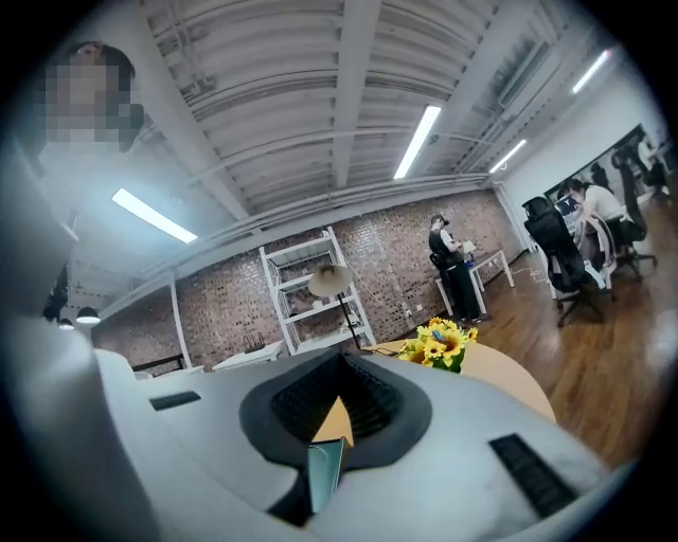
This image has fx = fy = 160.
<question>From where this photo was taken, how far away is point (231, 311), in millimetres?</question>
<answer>2371 millimetres</answer>
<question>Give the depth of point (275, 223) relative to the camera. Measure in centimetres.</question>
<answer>275.6 centimetres</answer>
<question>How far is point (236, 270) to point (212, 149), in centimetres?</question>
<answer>192.6 centimetres</answer>
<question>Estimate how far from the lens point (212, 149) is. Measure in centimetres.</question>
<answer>127.2 centimetres</answer>
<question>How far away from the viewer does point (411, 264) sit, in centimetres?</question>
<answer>279.7 centimetres</answer>
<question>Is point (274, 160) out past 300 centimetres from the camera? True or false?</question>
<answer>False</answer>
